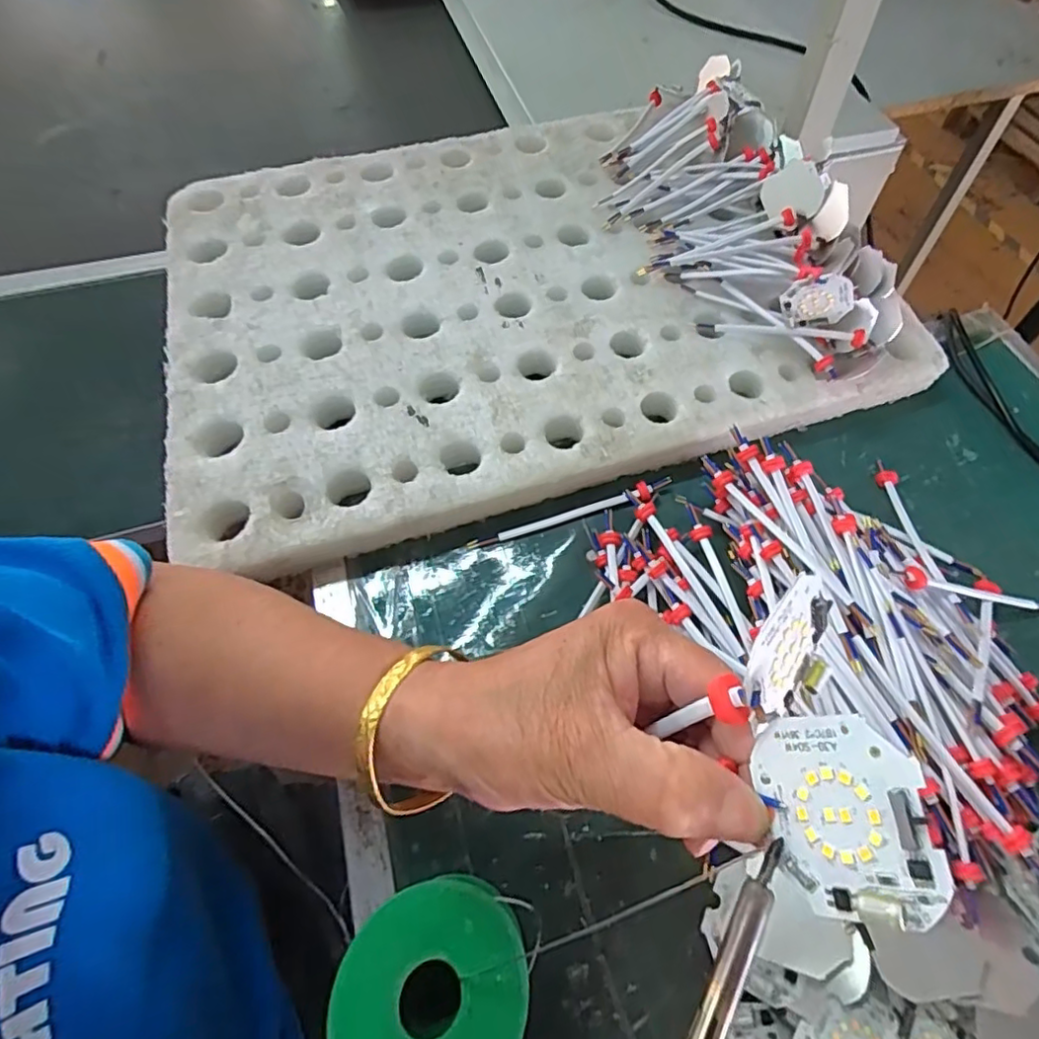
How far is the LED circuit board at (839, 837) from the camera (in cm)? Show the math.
Opposite edges: (851, 714), (851, 922)
Actual size: about 5.5 cm
Size in pixels = 922 - 714 = 208 px
Focal length: about 600 px
Distance from the camera = focal length * actual size / size in pixels = 600 * 5.5 / 208 = 15.9 cm
